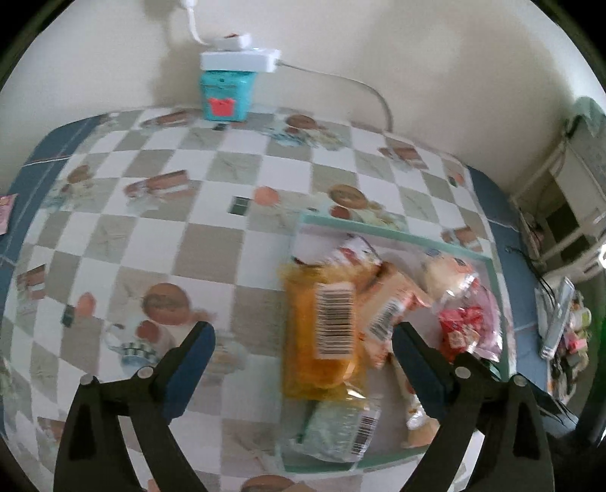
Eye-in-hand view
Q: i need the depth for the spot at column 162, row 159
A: 26.4 centimeters.
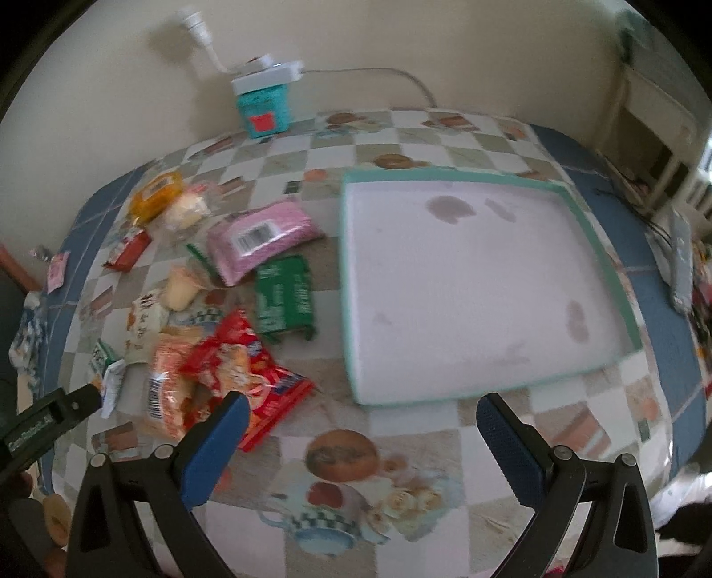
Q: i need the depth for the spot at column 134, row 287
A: 25.8 centimeters.
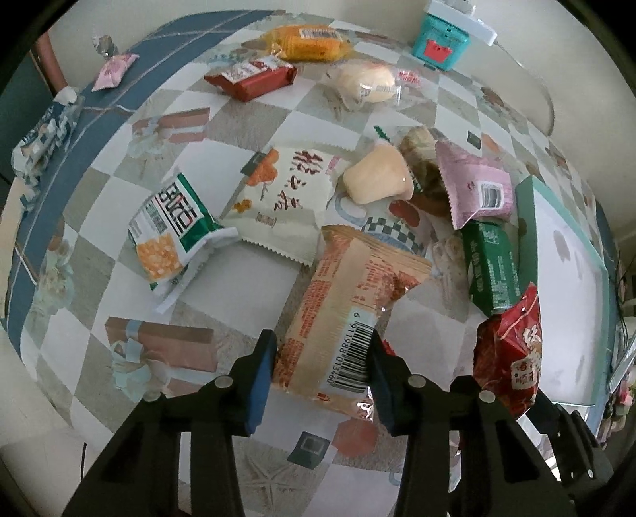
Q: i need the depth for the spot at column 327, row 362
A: 10.1 centimeters.
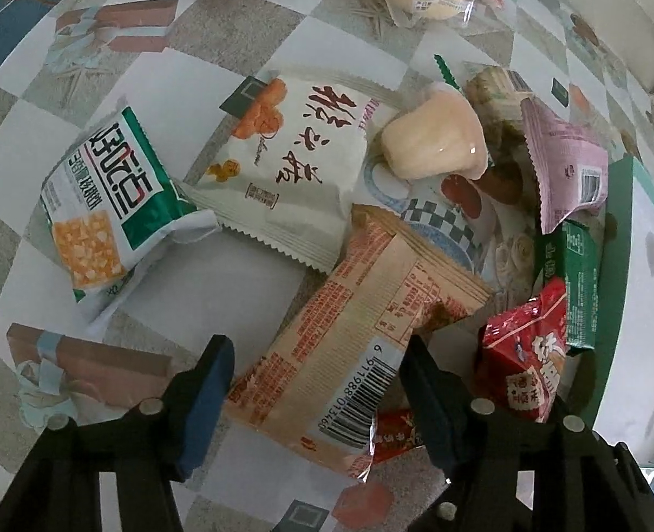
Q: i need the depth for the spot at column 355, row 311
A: 10.6 centimeters.
